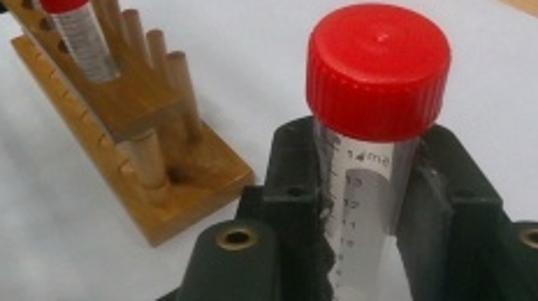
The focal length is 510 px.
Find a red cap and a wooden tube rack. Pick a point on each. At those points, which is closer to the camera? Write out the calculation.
Red cap: pixel (376, 47), depth ≈ 6.2 cm
Wooden tube rack: pixel (175, 174), depth ≈ 28.4 cm
Comparison: 6.2 < 28.4
Closer: red cap
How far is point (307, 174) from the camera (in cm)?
7.2
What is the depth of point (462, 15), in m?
0.43
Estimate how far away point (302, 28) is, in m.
0.42
